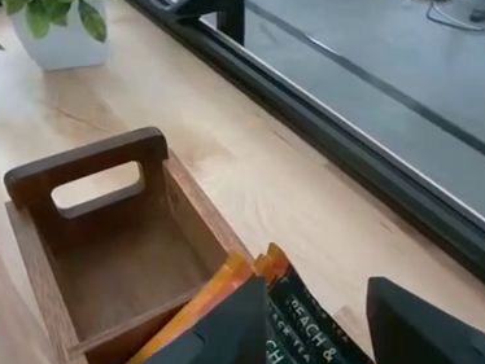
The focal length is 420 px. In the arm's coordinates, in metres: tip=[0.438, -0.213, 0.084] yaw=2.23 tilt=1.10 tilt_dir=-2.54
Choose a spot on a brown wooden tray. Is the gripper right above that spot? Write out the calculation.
Brown wooden tray: at (125, 253)
Spot straight below the gripper: (298, 348)
Offset right in the picture ≈ -0.081 m
Offset up in the picture ≈ 0.075 m
Picture right, in the arm's axes = (cos(yaw), sin(yaw)) = (cos(2.23), sin(2.23)) = (-0.612, 0.790)
Picture up, in the arm's axes = (-sin(yaw), cos(yaw)) = (-0.790, -0.612)
Move = offset right × picture right + offset up × picture up = -0.081 × (-0.612, 0.790) + 0.075 × (-0.790, -0.612) = (-0.010, -0.110) m
New position = tip + move = (0.438, -0.213) + (-0.010, -0.110) = (0.428, -0.323) m
Length of the move = √((-0.010)² + (-0.110)²) = 0.110 m
Lined up (within 0.02 m)? 0.110 ≥ 0.02, so no
